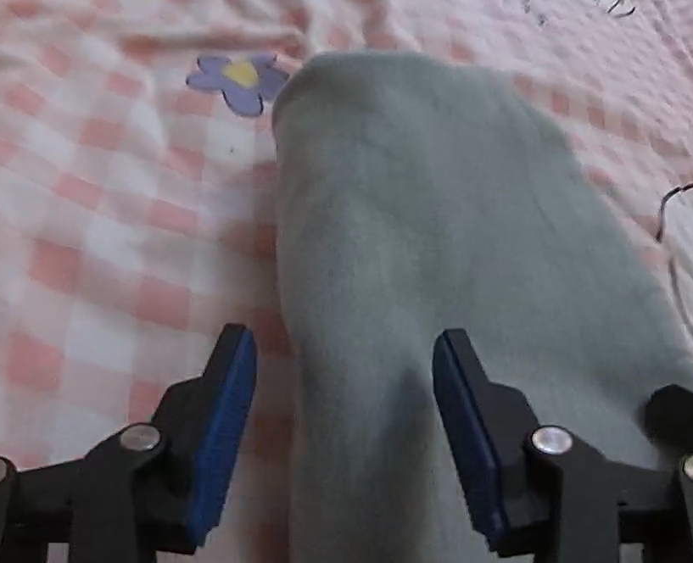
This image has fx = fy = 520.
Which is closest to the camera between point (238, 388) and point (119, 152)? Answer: point (238, 388)
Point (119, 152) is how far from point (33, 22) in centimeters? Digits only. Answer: 9.5
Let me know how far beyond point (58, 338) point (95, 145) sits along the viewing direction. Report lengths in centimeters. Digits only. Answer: 4.5
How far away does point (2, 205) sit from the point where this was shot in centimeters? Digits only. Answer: 14.0
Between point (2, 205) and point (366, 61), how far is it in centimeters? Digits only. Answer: 13.3
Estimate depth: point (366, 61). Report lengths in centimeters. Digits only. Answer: 17.0
